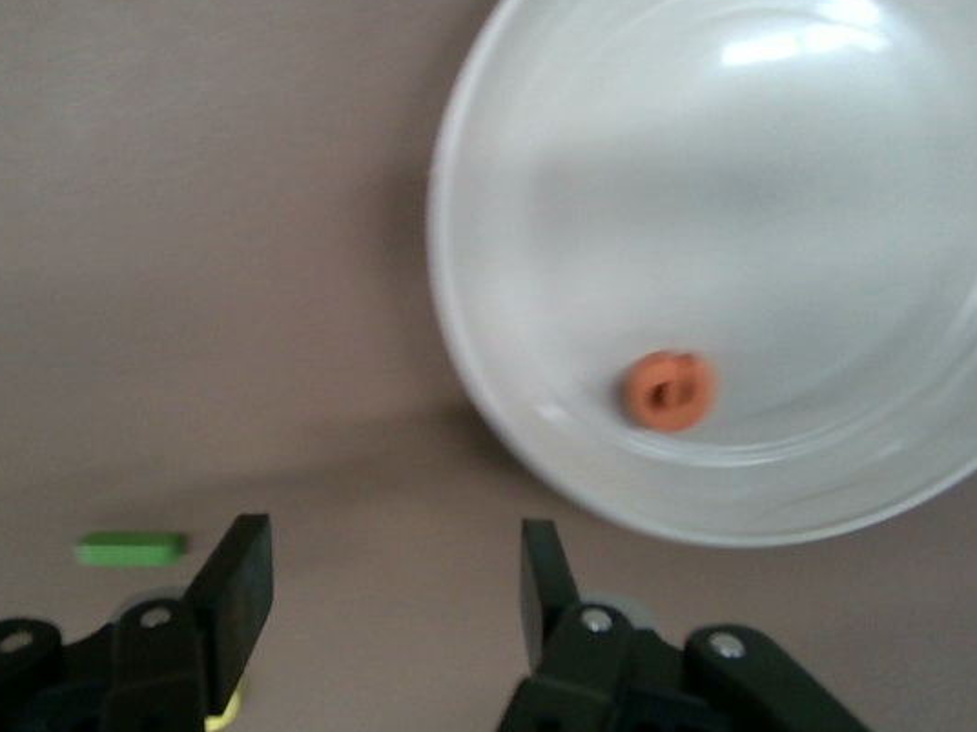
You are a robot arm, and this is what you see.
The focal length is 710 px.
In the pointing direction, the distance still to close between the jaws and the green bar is 6.7 centimeters.
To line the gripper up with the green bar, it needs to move 10.3 centimeters left.
